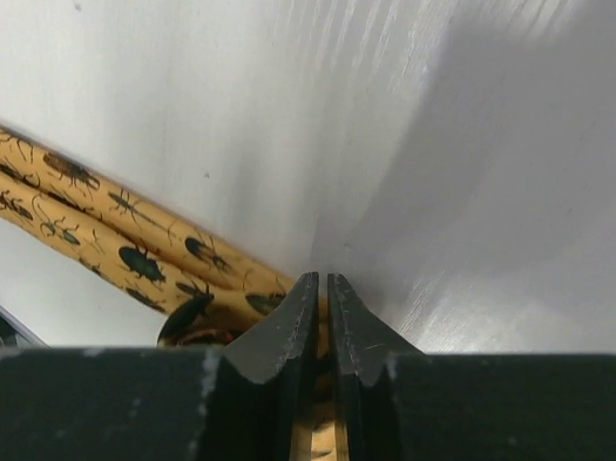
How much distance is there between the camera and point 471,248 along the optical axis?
142mm

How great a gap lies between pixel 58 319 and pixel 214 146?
217 mm

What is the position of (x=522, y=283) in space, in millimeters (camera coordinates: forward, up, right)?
(139, -16, 64)

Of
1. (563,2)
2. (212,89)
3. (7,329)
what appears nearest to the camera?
(563,2)

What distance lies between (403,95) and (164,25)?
0.085m

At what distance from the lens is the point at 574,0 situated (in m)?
0.099

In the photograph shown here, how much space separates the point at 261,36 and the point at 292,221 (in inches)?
2.50

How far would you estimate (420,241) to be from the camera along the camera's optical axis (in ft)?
0.489

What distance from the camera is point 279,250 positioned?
18.2cm

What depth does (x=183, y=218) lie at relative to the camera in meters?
0.200

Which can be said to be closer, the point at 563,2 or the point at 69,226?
the point at 563,2

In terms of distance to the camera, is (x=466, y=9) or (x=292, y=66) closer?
(x=466, y=9)

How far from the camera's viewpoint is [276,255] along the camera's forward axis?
18.4 centimetres

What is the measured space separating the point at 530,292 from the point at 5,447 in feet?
0.448

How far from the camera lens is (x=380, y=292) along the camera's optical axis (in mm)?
168

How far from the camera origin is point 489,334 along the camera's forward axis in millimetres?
154

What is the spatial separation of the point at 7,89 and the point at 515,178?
224mm

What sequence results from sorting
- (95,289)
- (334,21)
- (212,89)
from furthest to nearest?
(95,289)
(212,89)
(334,21)

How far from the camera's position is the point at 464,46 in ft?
0.375

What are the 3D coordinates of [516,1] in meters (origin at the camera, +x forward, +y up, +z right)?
(0.104, 0.052, 0.048)

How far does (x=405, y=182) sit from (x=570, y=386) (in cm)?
10.5

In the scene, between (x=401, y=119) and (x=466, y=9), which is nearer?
(x=466, y=9)

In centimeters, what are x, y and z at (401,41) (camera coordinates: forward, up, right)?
(12.1, 5.0, 2.4)
